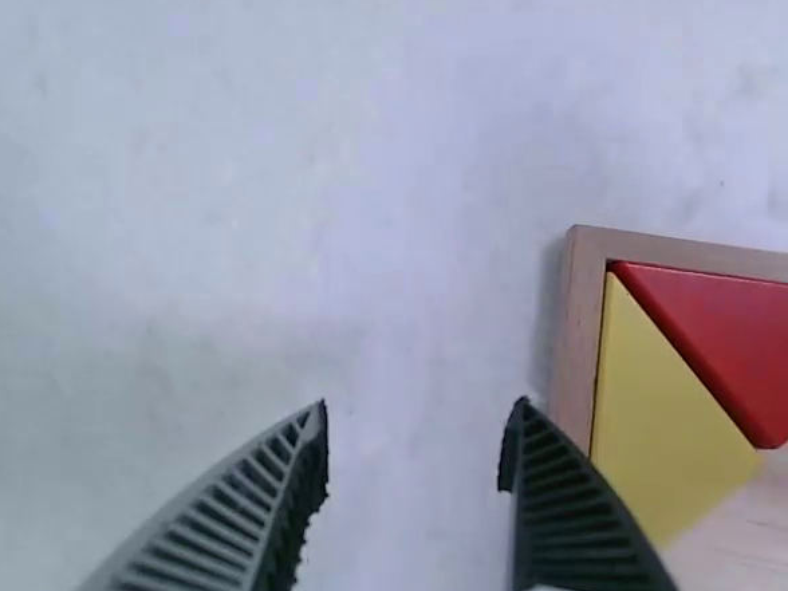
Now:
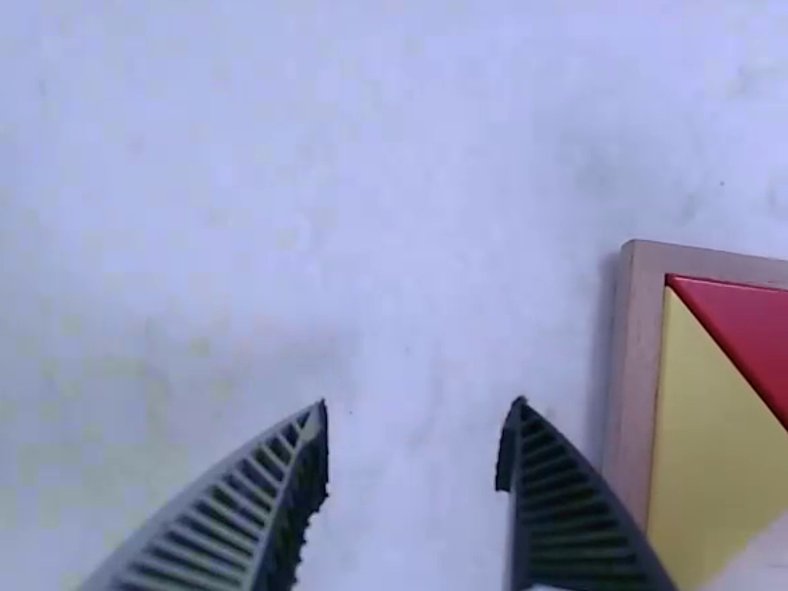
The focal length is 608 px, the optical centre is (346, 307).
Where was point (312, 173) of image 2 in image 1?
[313, 175]
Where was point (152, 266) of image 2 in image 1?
[152, 267]
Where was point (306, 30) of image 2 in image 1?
[307, 32]
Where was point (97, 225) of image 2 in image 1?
[98, 226]
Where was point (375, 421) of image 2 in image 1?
[375, 422]
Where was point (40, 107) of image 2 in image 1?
[41, 108]
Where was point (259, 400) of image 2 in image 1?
[259, 400]
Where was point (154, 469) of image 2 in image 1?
[155, 469]
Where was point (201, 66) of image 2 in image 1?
[202, 67]
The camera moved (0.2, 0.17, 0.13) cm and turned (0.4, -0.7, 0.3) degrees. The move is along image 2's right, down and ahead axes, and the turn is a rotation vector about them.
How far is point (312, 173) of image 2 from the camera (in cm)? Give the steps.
In image 1: (313, 175)
Lens distortion: small
With the camera's turn undone = (313, 175) rotated by (-0.4, 0.7, -0.3) degrees = (320, 180)
Shift in x = 320 − 312 = 8 px, too small to triangulate
Depth by eye ≈ 17.2 cm
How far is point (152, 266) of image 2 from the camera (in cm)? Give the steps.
In image 1: (152, 267)
Lens distortion: small
With the camera's turn undone = (152, 267) rotated by (-0.4, 0.7, -0.3) degrees = (160, 272)
Shift in x = 160 − 152 = 8 px, too small to triangulate
Depth by eye ≈ 16.7 cm
